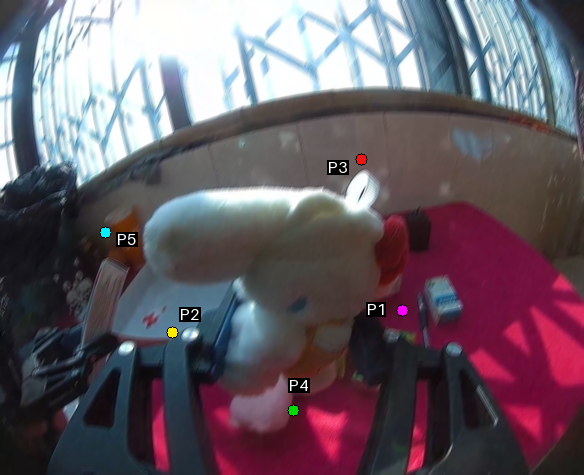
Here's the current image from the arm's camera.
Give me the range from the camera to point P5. roughly 53cm
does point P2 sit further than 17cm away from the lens yes
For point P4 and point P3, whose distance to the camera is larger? point P3
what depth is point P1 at roughly 28cm
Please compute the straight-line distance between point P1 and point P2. roughly 36cm
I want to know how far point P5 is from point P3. roughly 76cm
